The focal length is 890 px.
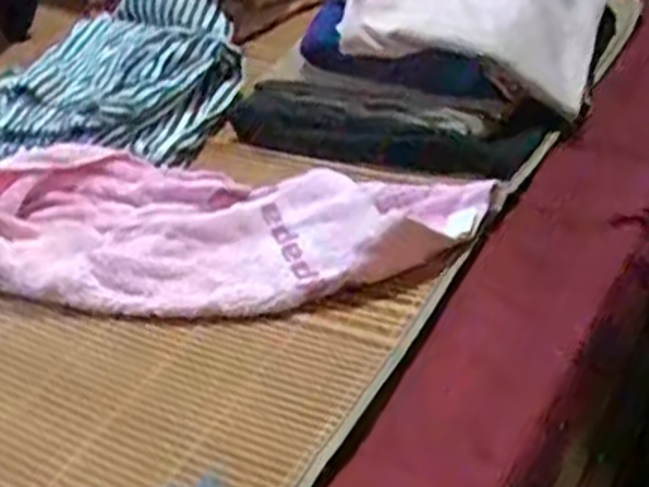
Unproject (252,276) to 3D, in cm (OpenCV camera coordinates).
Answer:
(-5.5, 2.5, 67.8)

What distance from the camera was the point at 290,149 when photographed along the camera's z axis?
846 millimetres

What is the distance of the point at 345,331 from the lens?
24.77 inches

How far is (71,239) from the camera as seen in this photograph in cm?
72.1

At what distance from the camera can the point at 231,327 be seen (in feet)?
2.14

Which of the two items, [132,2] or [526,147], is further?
[132,2]

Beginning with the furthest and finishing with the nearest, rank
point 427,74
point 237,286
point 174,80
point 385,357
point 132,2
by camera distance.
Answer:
point 132,2 > point 174,80 > point 427,74 > point 237,286 > point 385,357

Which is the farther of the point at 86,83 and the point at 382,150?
the point at 86,83

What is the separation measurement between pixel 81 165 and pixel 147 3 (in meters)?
0.28

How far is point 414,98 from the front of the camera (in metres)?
0.77

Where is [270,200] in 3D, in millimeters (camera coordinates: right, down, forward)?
(-44, -36, 737)

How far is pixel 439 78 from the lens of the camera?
76.6cm

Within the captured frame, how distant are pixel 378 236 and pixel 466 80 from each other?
0.660ft

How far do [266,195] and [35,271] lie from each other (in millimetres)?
193

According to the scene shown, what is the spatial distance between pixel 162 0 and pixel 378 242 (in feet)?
1.57

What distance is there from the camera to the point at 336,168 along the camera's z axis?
30.17 inches

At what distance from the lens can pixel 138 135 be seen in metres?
0.84

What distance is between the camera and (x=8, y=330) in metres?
0.68

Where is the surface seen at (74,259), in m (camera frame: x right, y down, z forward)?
(-0.197, 0.013, 0.709)

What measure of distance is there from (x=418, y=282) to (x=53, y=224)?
0.31 m

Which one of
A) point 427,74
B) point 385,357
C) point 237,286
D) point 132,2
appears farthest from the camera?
point 132,2

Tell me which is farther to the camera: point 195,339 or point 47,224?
point 47,224
